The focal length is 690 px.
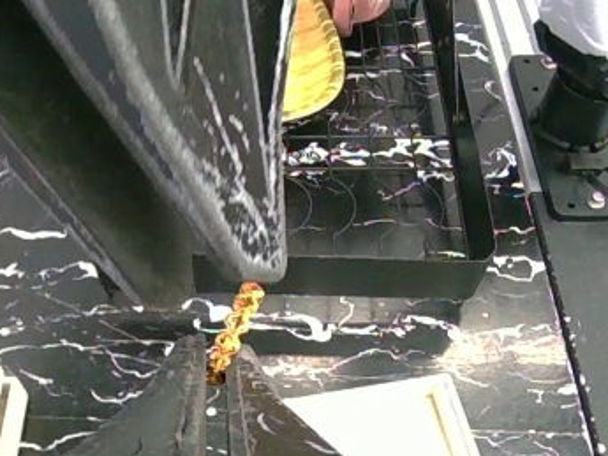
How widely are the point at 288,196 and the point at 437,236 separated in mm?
129

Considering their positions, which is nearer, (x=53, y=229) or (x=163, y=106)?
(x=163, y=106)

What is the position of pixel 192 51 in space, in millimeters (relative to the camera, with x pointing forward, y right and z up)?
(111, -18, 28)

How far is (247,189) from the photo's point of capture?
0.116m

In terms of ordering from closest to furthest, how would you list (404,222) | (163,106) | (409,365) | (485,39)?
(163,106) → (409,365) → (404,222) → (485,39)

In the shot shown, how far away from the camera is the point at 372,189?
23.80 inches

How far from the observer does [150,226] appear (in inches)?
5.27

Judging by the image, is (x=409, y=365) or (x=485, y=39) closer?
(x=409, y=365)

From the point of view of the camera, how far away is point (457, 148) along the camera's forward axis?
0.597 m

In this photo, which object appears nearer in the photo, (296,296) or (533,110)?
(296,296)

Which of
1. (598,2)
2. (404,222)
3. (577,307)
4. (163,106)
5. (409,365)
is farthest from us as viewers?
(404,222)

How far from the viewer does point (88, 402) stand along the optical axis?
471 mm

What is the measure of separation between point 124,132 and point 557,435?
1.480 ft

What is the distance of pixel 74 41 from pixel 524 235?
0.530m

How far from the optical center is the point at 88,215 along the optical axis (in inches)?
4.79

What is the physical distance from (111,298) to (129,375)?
0.070 meters

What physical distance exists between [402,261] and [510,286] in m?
0.122

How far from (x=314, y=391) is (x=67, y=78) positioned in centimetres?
39.1

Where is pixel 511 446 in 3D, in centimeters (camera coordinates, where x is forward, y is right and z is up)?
(47.1, 13.9, -14.8)

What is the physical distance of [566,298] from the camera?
0.543m

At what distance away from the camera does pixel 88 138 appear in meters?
0.127

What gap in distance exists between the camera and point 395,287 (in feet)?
1.672

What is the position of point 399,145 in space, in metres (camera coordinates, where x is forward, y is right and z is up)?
(0.639, 0.084, 0.074)
